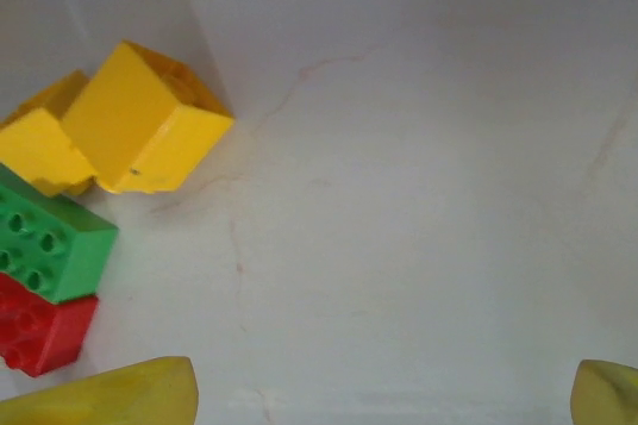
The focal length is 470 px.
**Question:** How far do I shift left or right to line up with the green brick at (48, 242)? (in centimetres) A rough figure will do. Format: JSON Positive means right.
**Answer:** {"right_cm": -13}

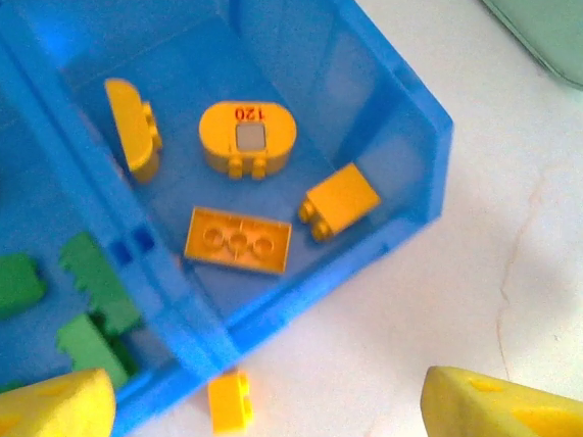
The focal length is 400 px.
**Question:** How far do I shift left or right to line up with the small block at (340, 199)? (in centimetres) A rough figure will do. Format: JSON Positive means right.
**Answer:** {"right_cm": 5}

